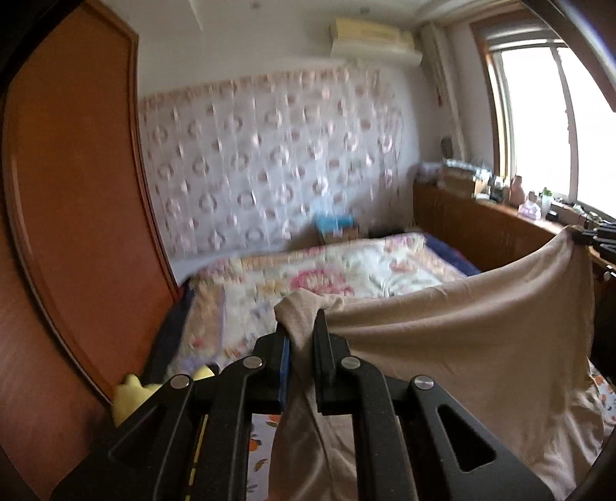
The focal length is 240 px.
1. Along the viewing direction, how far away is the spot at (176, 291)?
1.06 m.
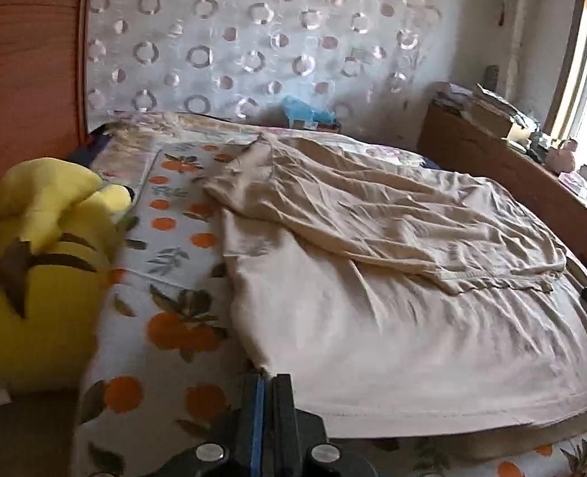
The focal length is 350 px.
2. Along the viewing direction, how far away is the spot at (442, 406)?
0.16 m.
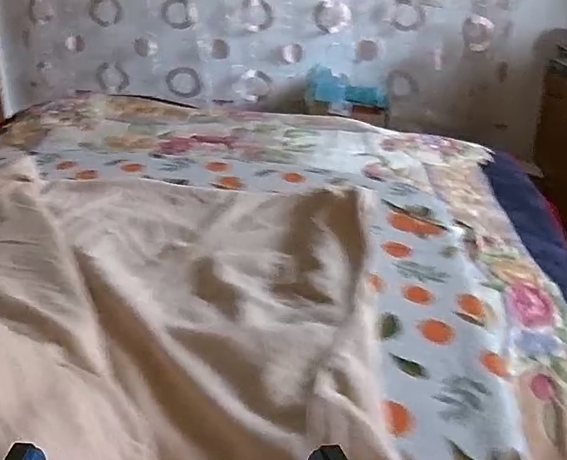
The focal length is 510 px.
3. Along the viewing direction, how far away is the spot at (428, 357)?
0.26 m.
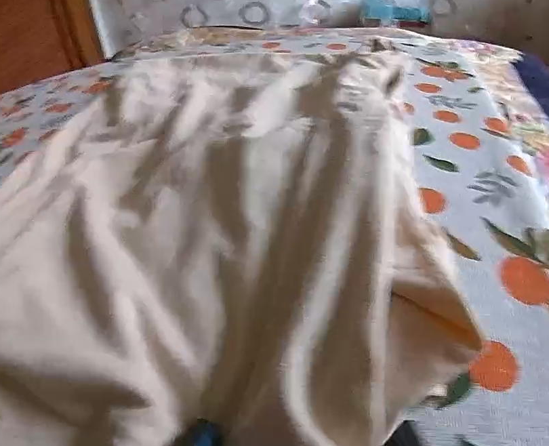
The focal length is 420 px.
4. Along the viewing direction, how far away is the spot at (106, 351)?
0.13 m.
